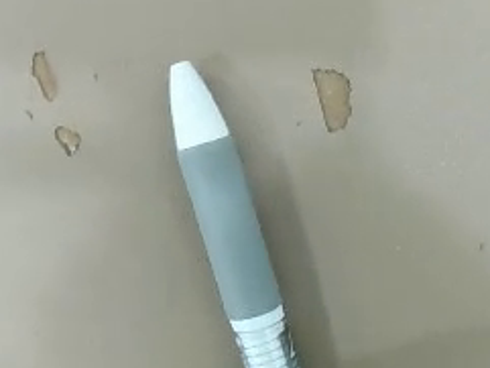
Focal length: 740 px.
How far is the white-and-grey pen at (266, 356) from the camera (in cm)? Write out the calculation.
Real size ≈ 1.0 cm
Opposite edges: (244, 363), (294, 348)
Size in the image = √((294 - 244)² + (363 - 348)²) = 52 px
Distance = focal length · real size / size in the image = 740 · 1.0 / 52 = 14.2 cm
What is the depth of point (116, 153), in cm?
14.2
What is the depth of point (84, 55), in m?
0.14
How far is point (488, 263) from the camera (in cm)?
14.4
